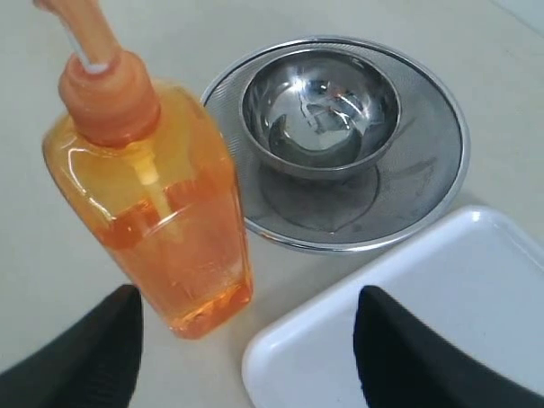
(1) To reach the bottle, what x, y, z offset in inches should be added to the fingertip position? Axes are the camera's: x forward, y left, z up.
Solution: (2.9, 2.0, 2.0)
